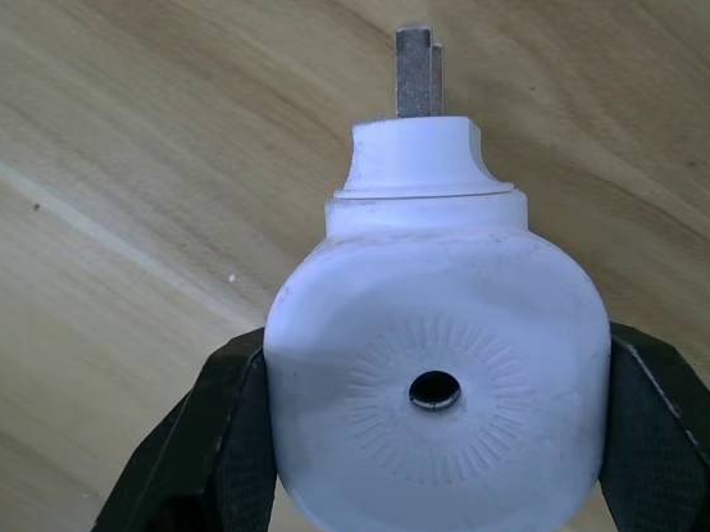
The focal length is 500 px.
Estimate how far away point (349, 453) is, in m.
0.082
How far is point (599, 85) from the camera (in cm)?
11.2
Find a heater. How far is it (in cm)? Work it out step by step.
Location: (437, 387)
Endpoints: (281, 288), (595, 288)
Apparent size = 595 - 281 = 314 px
Physical size ≈ 5.0 cm
Distance from the camera = focal length * physical size / apparent size = 500 * 5.0 / 314 = 8.0 cm
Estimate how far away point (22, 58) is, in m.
0.123
